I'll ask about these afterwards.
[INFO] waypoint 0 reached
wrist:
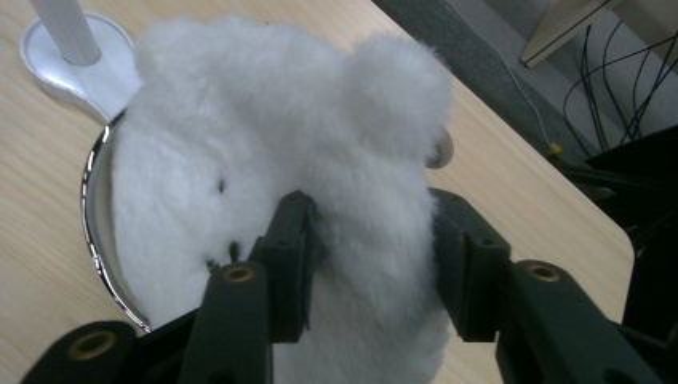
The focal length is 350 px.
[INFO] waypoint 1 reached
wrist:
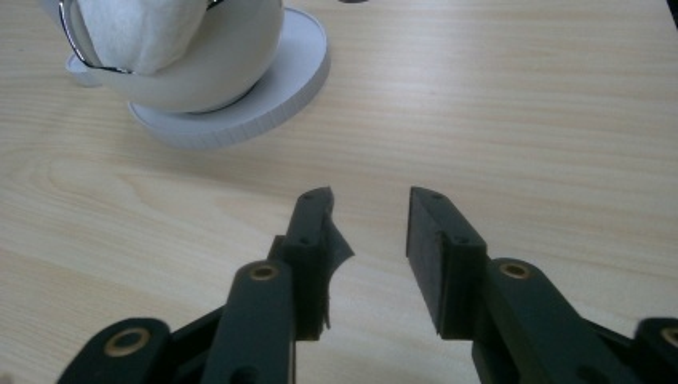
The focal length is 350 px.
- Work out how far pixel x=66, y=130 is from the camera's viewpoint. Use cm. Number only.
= 28.5
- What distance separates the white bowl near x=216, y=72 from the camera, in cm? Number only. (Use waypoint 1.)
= 20.3
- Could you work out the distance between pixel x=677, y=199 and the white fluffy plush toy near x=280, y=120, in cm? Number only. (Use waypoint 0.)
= 116.0
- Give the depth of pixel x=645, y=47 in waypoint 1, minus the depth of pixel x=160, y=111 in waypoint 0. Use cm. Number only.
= 10.6
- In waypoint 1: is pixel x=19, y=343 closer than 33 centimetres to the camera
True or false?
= True
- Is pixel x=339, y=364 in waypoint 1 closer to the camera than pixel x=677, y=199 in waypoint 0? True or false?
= True
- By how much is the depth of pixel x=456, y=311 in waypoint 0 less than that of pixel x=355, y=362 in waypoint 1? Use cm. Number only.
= 7.7
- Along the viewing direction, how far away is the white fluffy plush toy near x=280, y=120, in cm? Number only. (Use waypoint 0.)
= 10.5
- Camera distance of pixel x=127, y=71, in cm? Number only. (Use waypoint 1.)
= 19.3
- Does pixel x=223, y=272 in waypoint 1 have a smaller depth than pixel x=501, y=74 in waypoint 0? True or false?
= True
